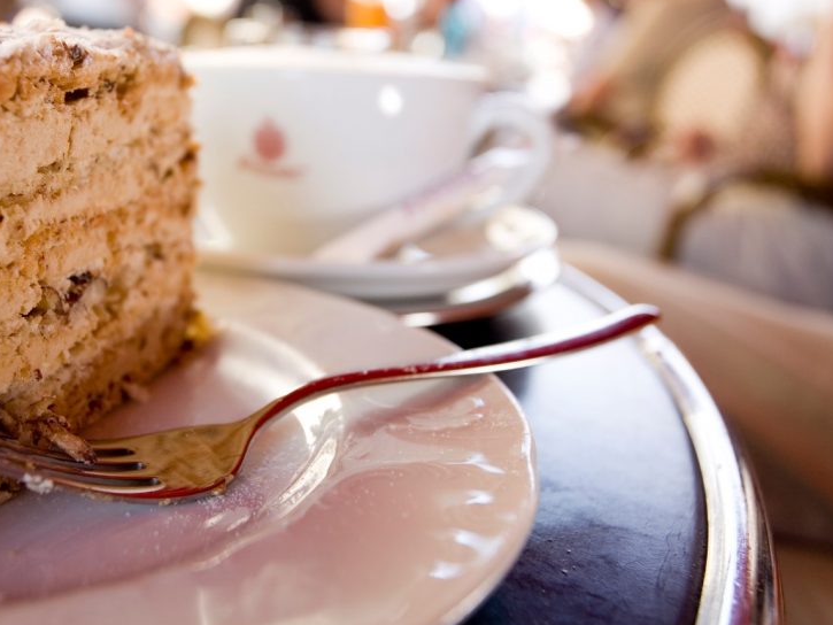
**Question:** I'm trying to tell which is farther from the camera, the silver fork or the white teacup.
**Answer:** The white teacup.

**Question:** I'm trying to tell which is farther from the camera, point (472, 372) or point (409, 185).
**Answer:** Point (409, 185).

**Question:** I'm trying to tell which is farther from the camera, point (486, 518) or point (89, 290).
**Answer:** Point (89, 290).

